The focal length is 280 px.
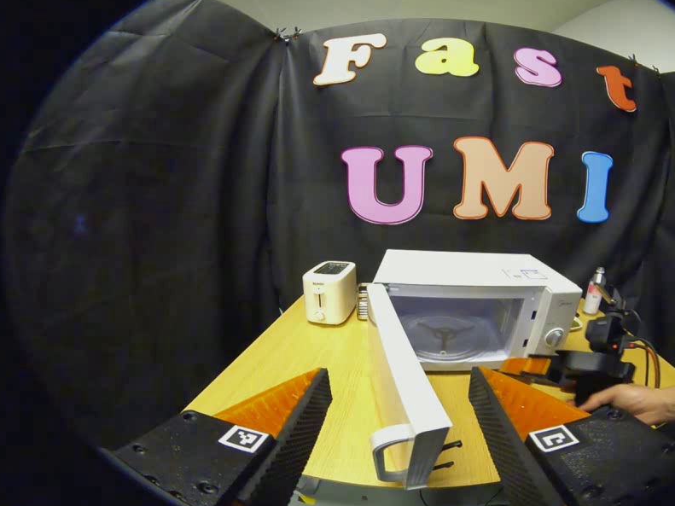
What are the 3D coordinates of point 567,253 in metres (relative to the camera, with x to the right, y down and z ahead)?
(0.763, 0.004, 0.679)

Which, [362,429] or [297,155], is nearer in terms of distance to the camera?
[362,429]

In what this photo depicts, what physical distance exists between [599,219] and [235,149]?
4.128ft

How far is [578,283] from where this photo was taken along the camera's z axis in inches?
26.56

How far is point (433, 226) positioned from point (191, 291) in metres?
0.753

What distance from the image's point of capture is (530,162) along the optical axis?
2.137 ft

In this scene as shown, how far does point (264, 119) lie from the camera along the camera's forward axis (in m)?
0.851

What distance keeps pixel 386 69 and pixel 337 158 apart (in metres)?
0.421

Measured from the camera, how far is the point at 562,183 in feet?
2.064

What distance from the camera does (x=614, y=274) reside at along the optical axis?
61.5 centimetres

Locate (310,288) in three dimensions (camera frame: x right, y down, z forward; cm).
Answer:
(-7.5, 10.7, 71.7)

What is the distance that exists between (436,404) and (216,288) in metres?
0.723

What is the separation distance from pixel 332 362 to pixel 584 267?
0.892m

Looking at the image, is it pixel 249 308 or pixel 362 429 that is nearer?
pixel 362 429

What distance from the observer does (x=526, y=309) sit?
0.397 metres

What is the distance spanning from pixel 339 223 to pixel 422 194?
304 millimetres

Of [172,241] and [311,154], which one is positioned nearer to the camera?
[172,241]

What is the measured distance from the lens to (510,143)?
66.5 cm

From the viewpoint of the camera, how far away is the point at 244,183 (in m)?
0.844

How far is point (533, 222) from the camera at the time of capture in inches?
27.29

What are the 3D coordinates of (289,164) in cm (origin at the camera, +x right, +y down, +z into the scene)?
(-18.3, -35.2, 91.9)
